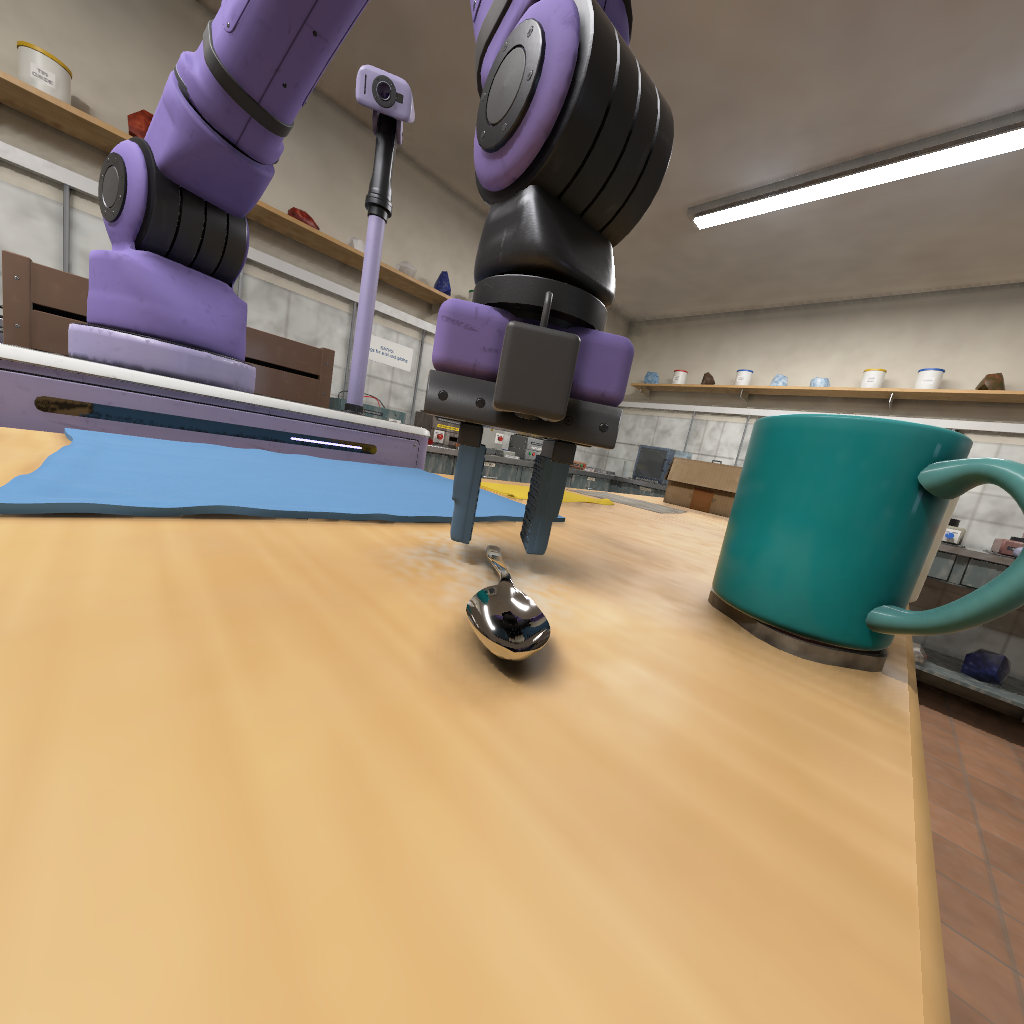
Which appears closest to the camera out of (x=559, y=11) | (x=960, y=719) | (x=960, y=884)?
(x=559, y=11)

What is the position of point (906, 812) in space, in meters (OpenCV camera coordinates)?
(0.091, 0.069, 0.090)

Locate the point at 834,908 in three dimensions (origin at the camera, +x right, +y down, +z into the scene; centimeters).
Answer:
(5.4, 6.6, 6.5)

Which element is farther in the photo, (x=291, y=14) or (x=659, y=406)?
(x=659, y=406)

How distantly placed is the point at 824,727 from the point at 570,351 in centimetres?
15.6

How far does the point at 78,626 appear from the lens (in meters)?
0.099

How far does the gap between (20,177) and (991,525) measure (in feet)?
15.579

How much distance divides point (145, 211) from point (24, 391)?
0.243m

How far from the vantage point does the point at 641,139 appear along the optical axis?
0.552 feet

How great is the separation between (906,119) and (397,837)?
252.6 centimetres

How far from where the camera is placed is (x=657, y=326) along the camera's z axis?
3.728 metres

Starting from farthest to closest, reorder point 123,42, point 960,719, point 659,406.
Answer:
point 659,406
point 960,719
point 123,42

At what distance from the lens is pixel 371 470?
19.29 inches

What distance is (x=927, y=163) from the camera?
5.003 ft

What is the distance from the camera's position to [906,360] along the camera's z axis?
8.313ft

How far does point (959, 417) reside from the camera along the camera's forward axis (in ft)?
7.769

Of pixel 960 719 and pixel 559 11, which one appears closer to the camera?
pixel 559 11

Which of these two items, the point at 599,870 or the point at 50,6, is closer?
the point at 599,870

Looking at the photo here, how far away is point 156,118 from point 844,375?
3.630 m

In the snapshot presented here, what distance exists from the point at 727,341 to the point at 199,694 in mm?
4005

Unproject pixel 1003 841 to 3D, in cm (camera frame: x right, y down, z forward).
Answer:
(160.5, 107.6, 127.2)

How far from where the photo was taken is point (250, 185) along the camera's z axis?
466 millimetres

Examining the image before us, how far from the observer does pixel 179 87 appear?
0.408m
